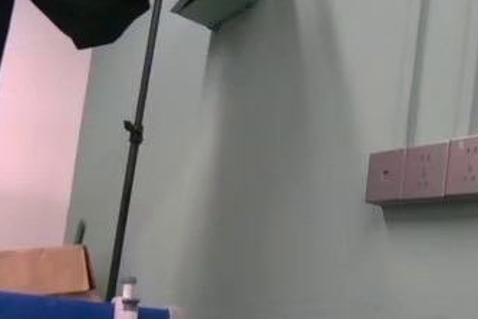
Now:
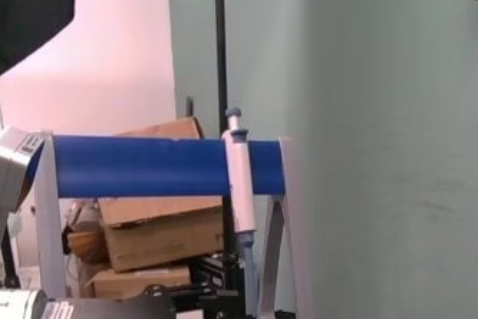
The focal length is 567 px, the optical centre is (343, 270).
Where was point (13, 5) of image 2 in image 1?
out of view
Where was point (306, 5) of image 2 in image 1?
[215, 167]
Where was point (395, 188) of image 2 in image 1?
out of view
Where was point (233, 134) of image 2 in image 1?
[124, 301]
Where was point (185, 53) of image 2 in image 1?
[87, 181]
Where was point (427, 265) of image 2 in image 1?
out of view
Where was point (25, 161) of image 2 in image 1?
out of view
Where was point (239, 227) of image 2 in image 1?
out of view
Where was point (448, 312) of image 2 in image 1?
out of view
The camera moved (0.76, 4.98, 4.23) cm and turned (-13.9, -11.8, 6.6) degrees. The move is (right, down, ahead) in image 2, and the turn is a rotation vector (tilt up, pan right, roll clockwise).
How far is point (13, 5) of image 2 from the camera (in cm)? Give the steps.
In image 1: out of view, so can't triangulate
Depth by eye ≈ 113.1 cm
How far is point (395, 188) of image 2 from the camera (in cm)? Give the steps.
In image 1: out of view, so can't triangulate
Depth by eye ≈ 113.4 cm
